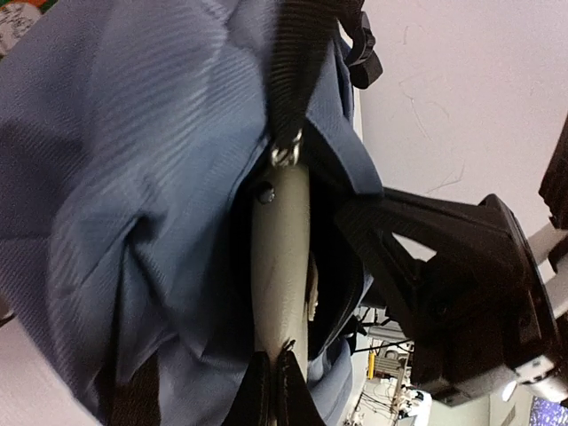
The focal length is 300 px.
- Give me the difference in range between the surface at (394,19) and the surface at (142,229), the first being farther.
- 44.2 cm
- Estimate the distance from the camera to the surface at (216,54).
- 8.2 cm
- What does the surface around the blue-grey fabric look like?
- It is a plain, pale, whitish surface.
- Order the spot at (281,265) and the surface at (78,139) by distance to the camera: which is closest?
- the surface at (78,139)
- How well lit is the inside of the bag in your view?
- The inside of the bag is dark and shadowy, so little detail shows there.
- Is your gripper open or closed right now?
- It's hard to be sure, because the dark parts of the gripper are only partly in view and their tips can't be made out clearly.
